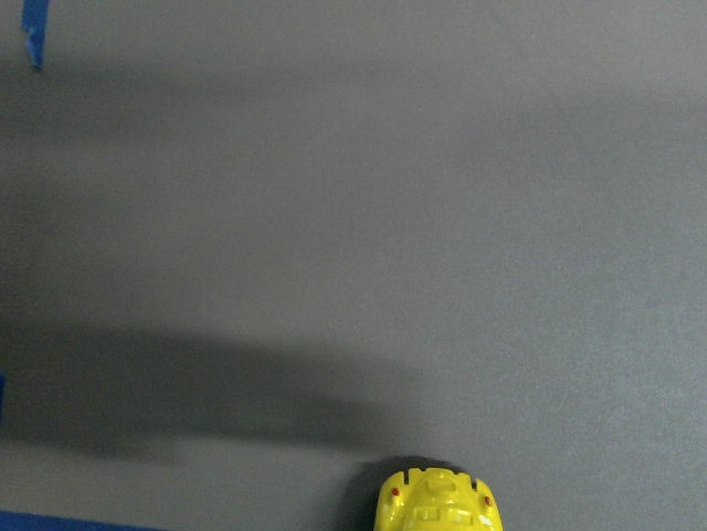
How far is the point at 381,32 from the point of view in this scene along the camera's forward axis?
0.202 metres

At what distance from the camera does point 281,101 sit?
20.1 cm

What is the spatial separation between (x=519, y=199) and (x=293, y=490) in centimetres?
14.3

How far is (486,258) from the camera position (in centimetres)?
19.9

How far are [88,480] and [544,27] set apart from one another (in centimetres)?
25.1

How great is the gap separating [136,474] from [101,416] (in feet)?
0.086

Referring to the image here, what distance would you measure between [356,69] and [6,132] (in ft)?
0.462

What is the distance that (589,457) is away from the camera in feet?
0.646

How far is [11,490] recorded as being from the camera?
19.8 cm

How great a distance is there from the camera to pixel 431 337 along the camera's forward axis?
0.650 feet

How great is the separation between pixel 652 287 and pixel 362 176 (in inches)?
4.74

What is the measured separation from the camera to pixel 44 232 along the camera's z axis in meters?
0.200

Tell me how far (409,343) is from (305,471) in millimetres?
64

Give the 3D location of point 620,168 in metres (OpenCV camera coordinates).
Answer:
(0.104, -0.037, 0.199)

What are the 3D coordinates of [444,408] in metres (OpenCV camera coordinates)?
(0.035, 0.056, 0.198)

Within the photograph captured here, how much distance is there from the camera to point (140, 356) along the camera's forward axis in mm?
199

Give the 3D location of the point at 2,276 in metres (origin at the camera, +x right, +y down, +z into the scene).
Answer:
(-0.138, 0.005, 0.200)

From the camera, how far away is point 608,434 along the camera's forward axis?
197mm
